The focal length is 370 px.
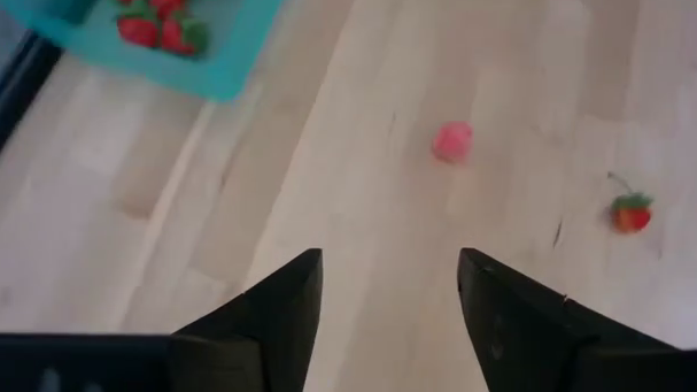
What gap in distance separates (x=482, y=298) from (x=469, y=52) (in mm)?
337

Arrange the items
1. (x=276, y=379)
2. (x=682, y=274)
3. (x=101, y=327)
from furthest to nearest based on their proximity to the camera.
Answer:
(x=682, y=274) → (x=101, y=327) → (x=276, y=379)

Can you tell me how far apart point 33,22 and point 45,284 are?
20.1 centimetres

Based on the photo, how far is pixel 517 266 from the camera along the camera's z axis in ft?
1.018

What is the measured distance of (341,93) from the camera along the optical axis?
347 millimetres

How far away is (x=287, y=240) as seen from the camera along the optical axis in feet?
1.002

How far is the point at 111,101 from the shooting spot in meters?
0.331

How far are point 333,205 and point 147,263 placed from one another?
0.156 meters

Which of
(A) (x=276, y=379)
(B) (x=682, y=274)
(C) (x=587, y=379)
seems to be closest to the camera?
(C) (x=587, y=379)

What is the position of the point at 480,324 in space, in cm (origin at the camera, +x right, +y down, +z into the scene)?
(3.2, 3.1, 8.8)

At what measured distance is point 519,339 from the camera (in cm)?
7.1

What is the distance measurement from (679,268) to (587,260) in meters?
0.083

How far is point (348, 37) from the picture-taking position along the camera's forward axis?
1.196 ft

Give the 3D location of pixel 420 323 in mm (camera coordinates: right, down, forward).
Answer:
(57, 101, 293)

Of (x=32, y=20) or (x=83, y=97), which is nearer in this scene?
(x=32, y=20)

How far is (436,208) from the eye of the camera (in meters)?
0.321

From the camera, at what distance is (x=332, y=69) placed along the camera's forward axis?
0.354 meters

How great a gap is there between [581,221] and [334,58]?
26.9cm

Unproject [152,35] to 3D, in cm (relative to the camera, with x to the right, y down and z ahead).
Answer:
(-17.7, -14.5, 33.4)

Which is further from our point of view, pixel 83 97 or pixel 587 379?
pixel 83 97

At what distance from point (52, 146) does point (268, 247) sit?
0.206m

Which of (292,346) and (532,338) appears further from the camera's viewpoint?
(292,346)

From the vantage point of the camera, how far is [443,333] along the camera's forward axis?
292 millimetres
